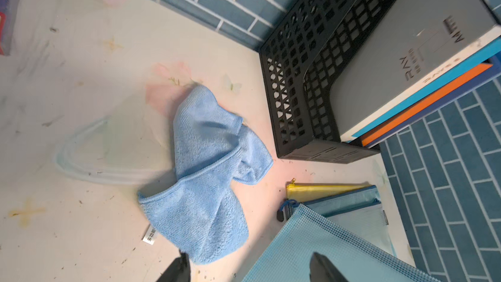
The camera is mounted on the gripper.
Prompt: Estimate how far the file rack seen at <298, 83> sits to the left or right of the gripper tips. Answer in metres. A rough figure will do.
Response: right: 0.09

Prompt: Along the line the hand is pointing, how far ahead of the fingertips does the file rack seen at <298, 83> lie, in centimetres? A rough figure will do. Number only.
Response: 32

